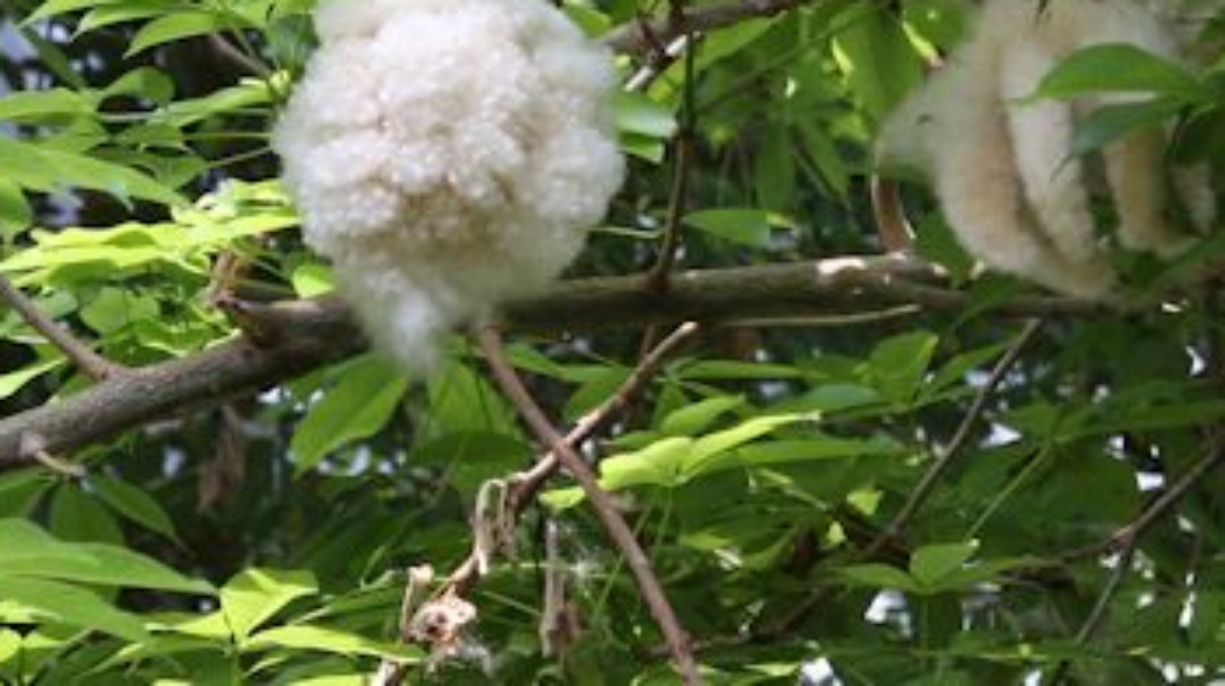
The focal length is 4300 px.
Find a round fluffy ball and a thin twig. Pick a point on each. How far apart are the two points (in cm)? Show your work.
Round fluffy ball: at (446, 148), depth ≈ 165.0 cm
Thin twig: at (677, 176), depth ≈ 178.5 cm
Offset across the image ≈ 8.6 cm
Depth offset = 178.5 − 165.0 = 13.5 cm
Total distance = √(offset across the image² + depth offset²) = √(8.6² + 13.5²) = 16.0 cm
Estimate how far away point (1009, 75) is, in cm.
171.1
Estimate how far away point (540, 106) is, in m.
1.67
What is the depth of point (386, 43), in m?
1.68
